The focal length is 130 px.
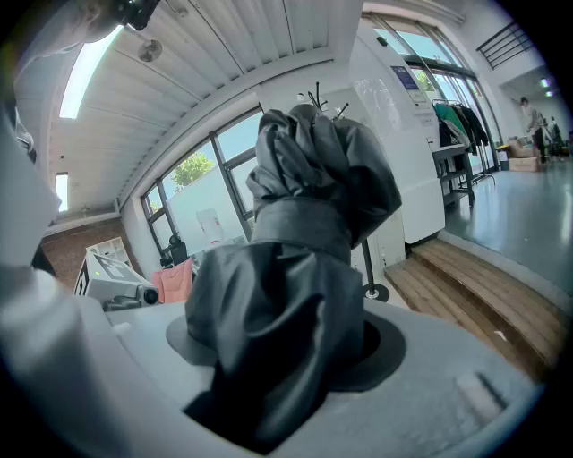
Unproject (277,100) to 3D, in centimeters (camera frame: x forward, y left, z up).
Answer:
(101.1, 6.1, 120.1)

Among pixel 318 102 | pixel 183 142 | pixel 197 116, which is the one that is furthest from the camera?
pixel 183 142

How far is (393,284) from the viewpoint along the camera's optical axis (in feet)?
3.034

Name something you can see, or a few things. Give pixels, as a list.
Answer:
- dark fabric (313, 188)

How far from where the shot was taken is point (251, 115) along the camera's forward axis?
1667 mm

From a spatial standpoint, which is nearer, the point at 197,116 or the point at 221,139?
the point at 197,116

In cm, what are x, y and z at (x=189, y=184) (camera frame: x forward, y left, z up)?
(207.8, 170.4, 74.8)

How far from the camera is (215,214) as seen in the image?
5.353 feet

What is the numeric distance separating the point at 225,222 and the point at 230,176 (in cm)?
72.4

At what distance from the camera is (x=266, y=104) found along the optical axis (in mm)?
1048

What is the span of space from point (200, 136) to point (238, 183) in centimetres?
105.5

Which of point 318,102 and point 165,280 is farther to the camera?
point 165,280

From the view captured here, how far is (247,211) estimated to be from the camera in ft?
6.566

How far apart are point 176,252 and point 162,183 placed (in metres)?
1.663

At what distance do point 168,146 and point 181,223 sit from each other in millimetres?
1439

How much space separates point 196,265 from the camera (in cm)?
245.7

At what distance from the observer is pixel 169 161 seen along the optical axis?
188.6 cm

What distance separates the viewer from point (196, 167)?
1988 mm
